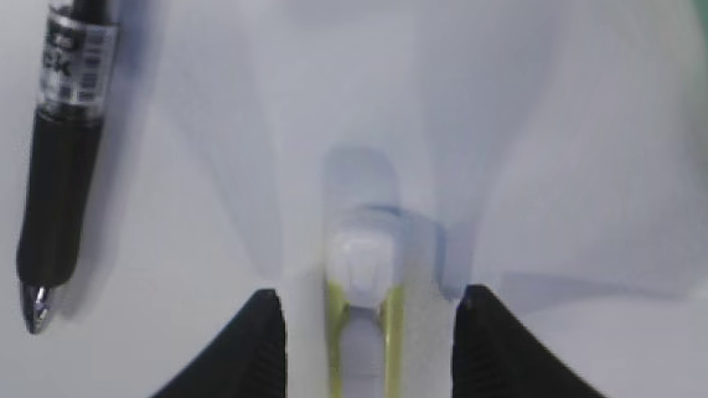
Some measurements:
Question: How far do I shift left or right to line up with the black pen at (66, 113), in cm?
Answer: 5.4 cm left

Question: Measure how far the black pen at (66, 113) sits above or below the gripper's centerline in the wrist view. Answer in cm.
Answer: 3.8 cm up

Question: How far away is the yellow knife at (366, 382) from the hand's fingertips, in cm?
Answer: ~1.6 cm

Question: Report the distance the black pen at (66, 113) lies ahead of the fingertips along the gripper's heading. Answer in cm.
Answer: ~0.8 cm

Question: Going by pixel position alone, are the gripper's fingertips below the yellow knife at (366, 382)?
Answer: no

